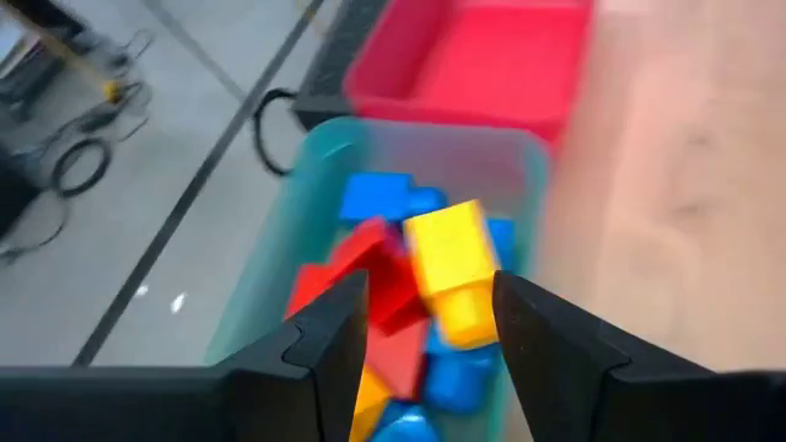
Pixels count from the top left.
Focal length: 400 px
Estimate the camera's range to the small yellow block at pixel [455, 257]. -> 16.4 cm.
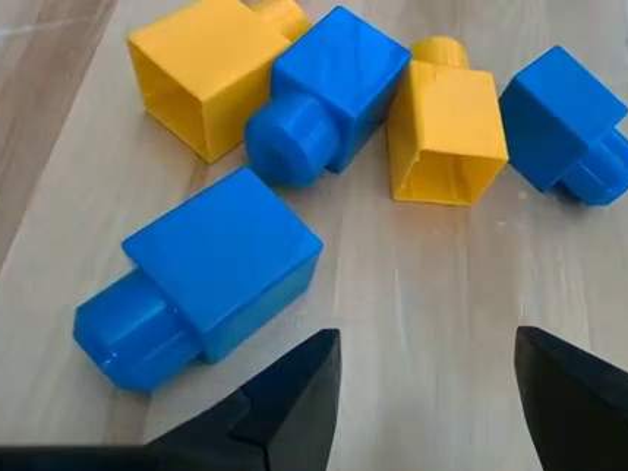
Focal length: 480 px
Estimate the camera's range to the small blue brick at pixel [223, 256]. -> 11.5 cm.
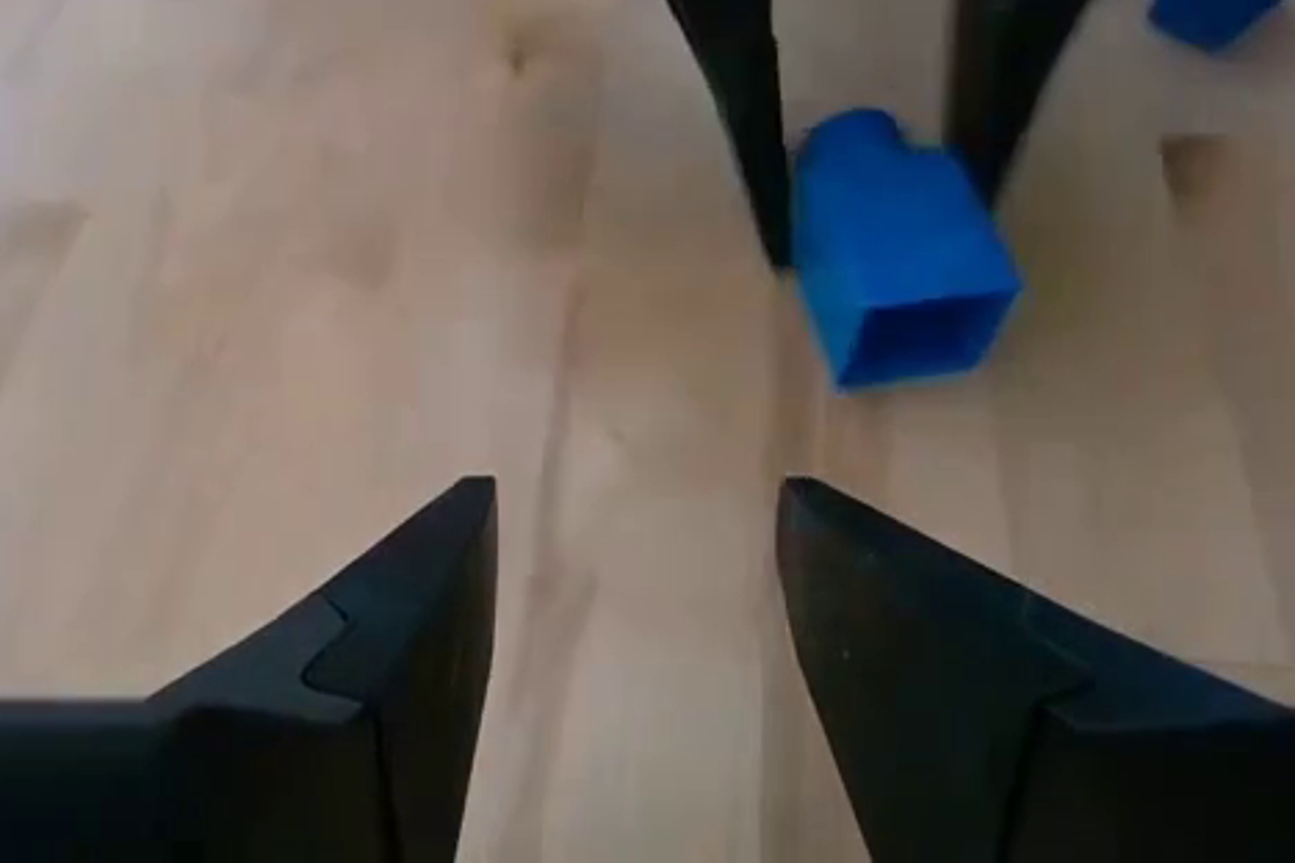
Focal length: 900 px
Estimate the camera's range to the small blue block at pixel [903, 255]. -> 17.6 cm.
